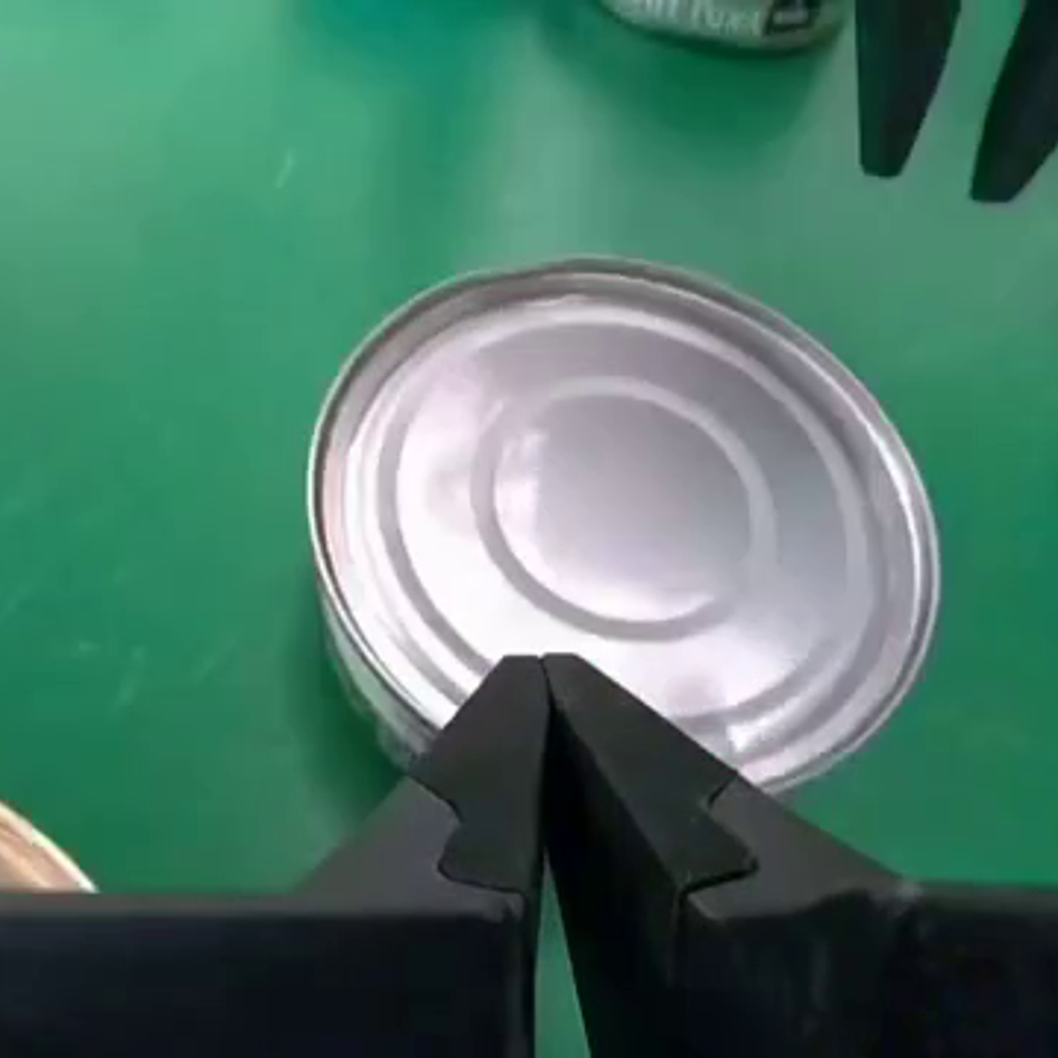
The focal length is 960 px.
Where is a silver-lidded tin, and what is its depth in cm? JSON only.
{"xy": [615, 480], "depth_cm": 12.4}
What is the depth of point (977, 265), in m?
0.209
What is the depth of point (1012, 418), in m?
0.188
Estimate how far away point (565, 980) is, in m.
0.129
